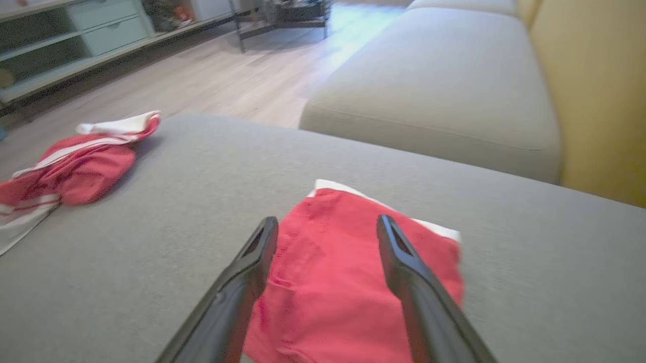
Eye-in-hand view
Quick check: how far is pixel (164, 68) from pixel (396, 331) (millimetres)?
2348
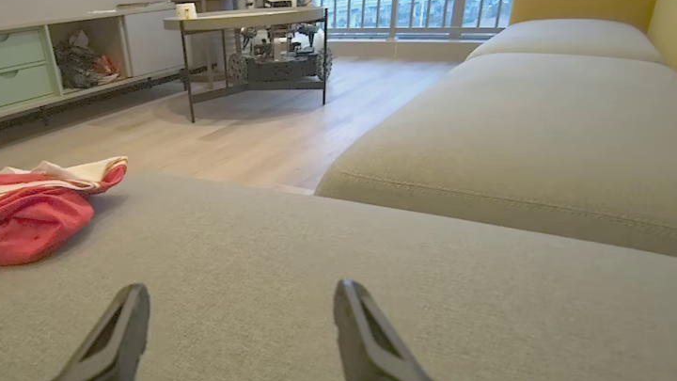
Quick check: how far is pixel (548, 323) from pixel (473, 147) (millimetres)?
438
